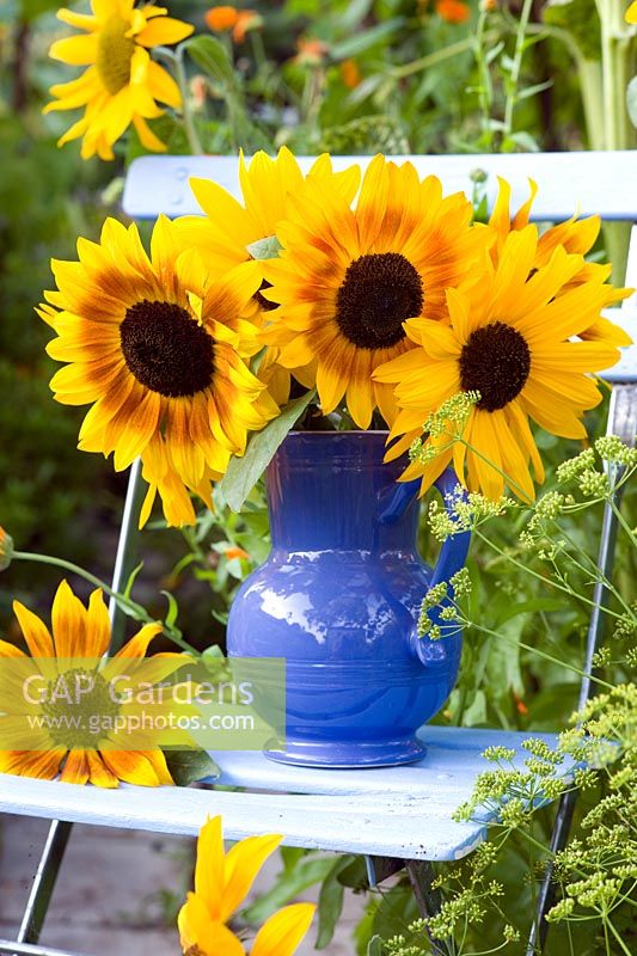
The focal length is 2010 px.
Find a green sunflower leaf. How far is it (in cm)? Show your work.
Pixel: (259, 453)
Endpoints: (224, 500), (312, 390)
Span in pixels = sqrt((312 - 224)^2 + (500 - 390)^2) = 141 px
Real span ≈ 8.9 cm
Distance = focal length * real span / span in pixels = 2010 * 8.9 / 141 = 126.9 cm
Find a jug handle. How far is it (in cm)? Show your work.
Pixel: (446, 555)
Endpoints: (432, 662), (443, 471)
Span in pixels = sqrt((443 - 432)^2 + (662 - 471)^2) = 191 px
Real span ≈ 12.3 cm
Distance = focal length * real span / span in pixels = 2010 * 12.3 / 191 = 129.4 cm
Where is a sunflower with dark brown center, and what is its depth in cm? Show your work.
Pixel: (157, 360)
Endpoints: (106, 221), (209, 503)
Span in pixels = sqrt((209 - 106)^2 + (503 - 221)^2) = 300 px
Real span ≈ 18.9 cm
Distance = focal length * real span / span in pixels = 2010 * 18.9 / 300 = 126.6 cm
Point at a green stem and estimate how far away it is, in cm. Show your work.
Pixel: (539, 576)
Endpoints: (473, 533), (619, 617)
Span in pixels = sqrt((619 - 473)^2 + (617 - 533)^2) = 168 px
Real span ≈ 10.0 cm
Distance = focal length * real span / span in pixels = 2010 * 10.0 / 168 = 119.6 cm
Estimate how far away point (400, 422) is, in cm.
123.8
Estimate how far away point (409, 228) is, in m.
1.23
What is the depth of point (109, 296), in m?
1.27
